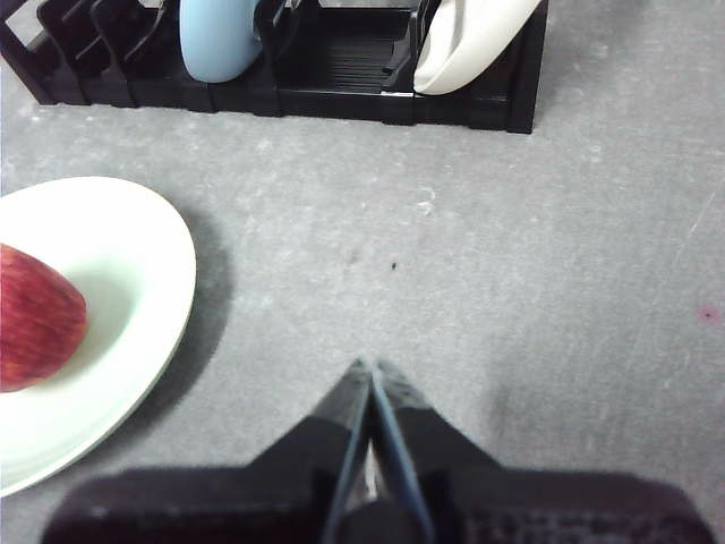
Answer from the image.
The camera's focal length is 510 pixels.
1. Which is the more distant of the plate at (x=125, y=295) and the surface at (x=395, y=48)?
the surface at (x=395, y=48)
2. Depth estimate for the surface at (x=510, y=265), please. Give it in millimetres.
281mm
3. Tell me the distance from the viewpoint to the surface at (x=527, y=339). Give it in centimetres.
25.7cm
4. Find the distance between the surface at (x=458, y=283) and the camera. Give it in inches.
11.0in
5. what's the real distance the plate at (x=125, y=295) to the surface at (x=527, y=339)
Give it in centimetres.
22.9cm
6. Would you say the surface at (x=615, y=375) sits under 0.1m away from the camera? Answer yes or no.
no
